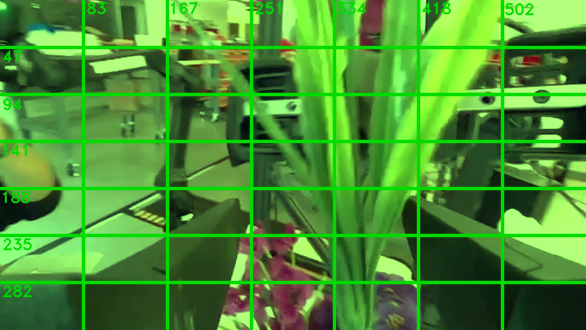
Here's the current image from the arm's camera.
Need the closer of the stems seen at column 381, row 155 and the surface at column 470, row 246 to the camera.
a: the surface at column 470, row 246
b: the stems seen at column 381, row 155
a
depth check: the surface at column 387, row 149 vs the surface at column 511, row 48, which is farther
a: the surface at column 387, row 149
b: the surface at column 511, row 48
b
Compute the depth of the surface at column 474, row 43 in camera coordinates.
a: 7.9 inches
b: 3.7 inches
b
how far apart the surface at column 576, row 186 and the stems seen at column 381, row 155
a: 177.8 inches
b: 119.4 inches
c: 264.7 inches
a
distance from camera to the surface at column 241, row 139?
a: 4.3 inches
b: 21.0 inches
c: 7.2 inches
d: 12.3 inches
c
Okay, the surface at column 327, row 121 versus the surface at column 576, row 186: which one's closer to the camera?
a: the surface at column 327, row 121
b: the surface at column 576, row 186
a
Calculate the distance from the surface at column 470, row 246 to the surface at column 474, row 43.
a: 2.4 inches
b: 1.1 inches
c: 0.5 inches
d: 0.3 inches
a
